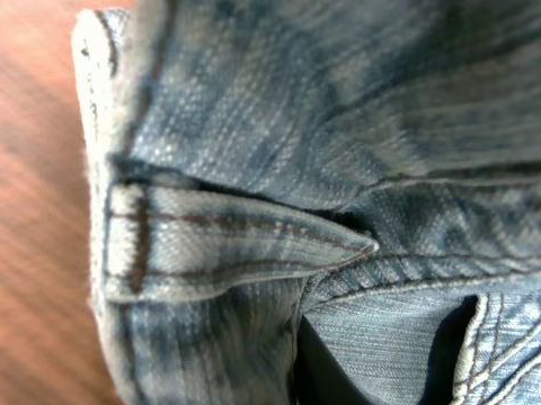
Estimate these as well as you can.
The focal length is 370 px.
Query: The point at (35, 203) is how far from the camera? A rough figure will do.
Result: About 78 millimetres from the camera.
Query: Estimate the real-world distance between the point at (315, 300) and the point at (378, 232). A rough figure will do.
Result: Looks like 25 millimetres.
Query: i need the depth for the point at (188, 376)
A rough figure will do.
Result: About 63 millimetres from the camera.
